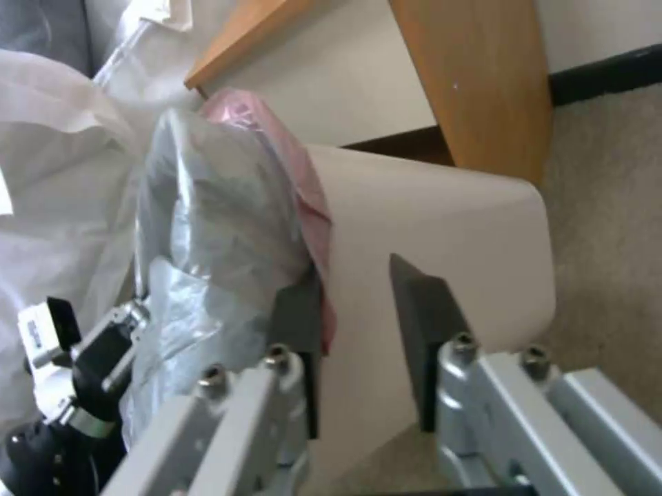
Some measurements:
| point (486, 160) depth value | 435 mm. |
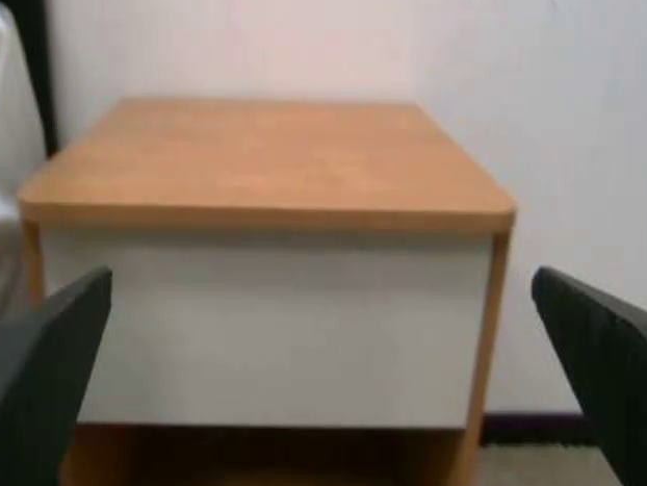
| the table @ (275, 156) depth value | 473 mm. |
